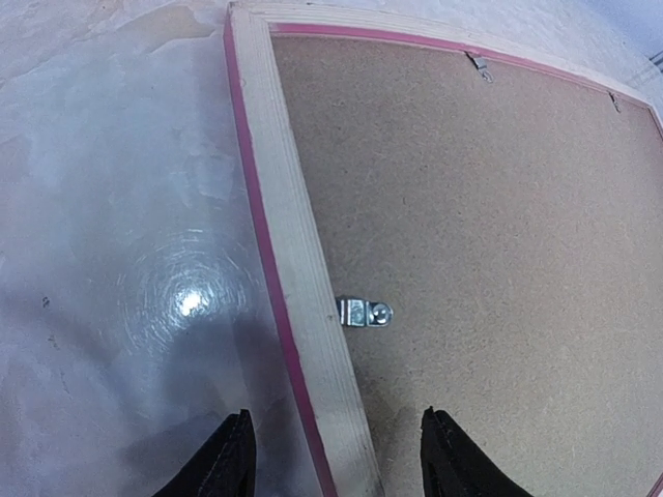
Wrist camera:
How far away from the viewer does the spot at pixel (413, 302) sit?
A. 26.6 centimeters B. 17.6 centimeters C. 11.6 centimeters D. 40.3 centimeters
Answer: C. 11.6 centimeters
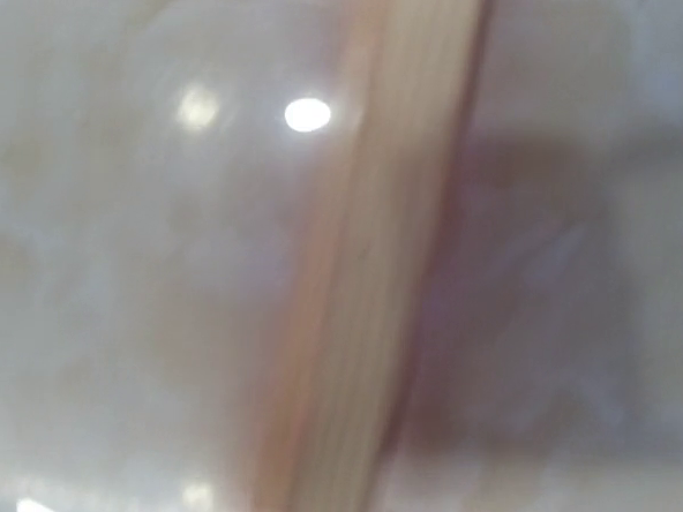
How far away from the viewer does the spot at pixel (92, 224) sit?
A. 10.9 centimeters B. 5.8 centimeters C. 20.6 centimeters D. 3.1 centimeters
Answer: A. 10.9 centimeters
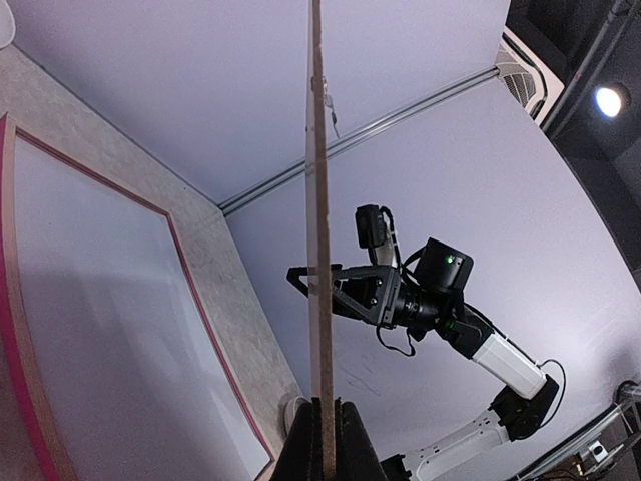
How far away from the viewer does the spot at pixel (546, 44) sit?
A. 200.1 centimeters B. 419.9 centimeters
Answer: A. 200.1 centimeters
